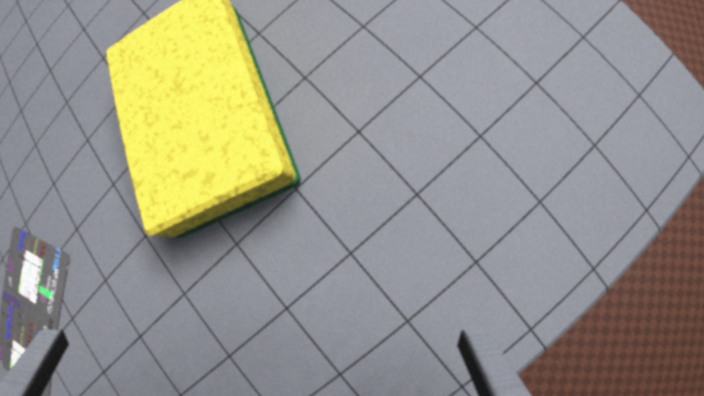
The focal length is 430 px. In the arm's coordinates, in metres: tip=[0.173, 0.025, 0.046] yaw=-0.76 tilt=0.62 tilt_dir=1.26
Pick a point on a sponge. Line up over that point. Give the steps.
Sponge: at (197, 118)
Where the gripper would land, going straight down: (319, 312)
Gap right in the picture ≈ -0.037 m
Gap up in the picture ≈ 0.070 m
Picture right, in the arm's axes = (cos(yaw), sin(yaw)) = (cos(-0.76), sin(-0.76)) = (0.725, -0.689)
Picture up, in the arm's axes = (-sin(yaw), cos(yaw)) = (0.689, 0.725)
Move = gap right · picture right + gap up · picture up = -0.037 · (0.725, -0.689) + 0.070 · (0.689, 0.725) = (0.021, 0.076) m
New position = tip + move = (0.173, 0.025) + (0.021, 0.076) = (0.194, 0.101) m
Distance to move = √(0.021² + 0.076²) = 0.079 m
Lined up to begin with (within 0.02 m)? 0.079 ≥ 0.02, so no
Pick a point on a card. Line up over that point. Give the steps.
Card: at (30, 297)
Where the gripper would land, going straight down: (319, 312)
Gap right in the picture ≈ -0.160 m
Gap up in the picture ≈ -0.002 m
Picture right, in the arm's axes = (cos(yaw), sin(yaw)) = (cos(-0.76), sin(-0.76)) = (0.725, -0.689)
Picture up, in the arm's axes = (-sin(yaw), cos(yaw)) = (0.689, 0.725)
Move = gap right · picture right + gap up · picture up = -0.160 · (0.725, -0.689) + (-0.002) · (0.689, 0.725) = (-0.117, 0.109) m
New position = tip + move = (0.173, 0.025) + (-0.117, 0.109) = (0.056, 0.134) m
Distance to move = √((-0.117)² + 0.109²) = 0.160 m
Lined up to begin with (within 0.02 m)? 0.160 ≥ 0.02, so no
